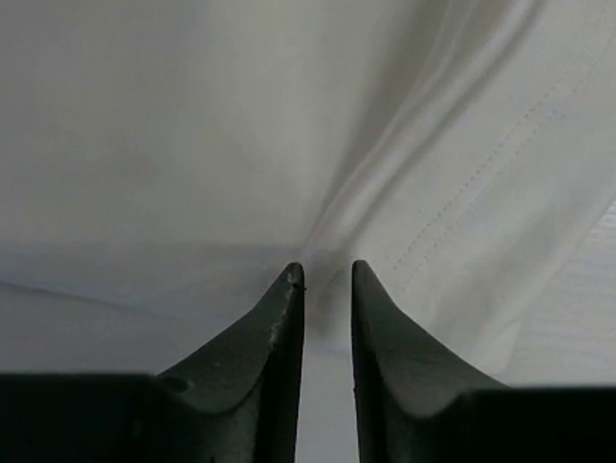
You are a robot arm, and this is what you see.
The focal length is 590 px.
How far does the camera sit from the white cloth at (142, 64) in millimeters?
130
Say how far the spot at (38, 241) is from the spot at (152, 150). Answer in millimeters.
36
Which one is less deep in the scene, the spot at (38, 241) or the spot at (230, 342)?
spot at (230, 342)
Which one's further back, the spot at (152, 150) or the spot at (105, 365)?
spot at (105, 365)
